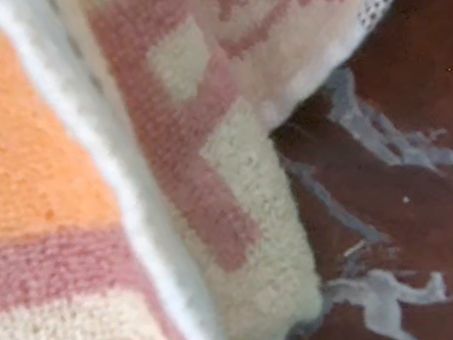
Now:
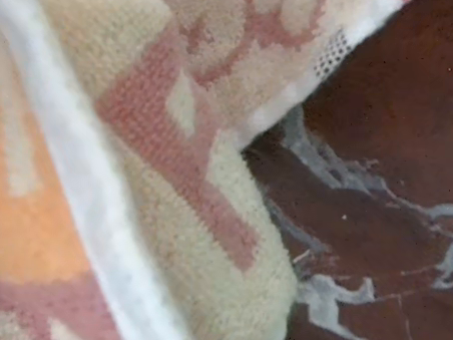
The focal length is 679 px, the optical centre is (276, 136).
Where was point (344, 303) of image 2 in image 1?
[407, 304]
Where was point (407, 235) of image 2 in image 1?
out of view
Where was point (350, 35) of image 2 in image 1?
out of view
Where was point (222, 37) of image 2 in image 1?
out of view
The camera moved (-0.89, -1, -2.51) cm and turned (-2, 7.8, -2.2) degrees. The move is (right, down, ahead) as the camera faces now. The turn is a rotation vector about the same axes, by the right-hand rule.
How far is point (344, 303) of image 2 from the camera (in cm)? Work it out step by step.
In image 1: (407, 304)
Lens distortion: small, but non-square pixels can throw off triangulation
Depth by eye ≈ 14.7 cm
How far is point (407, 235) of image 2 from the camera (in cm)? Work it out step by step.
In image 1: out of view, so can't triangulate
Depth by eye ≈ 14.9 cm
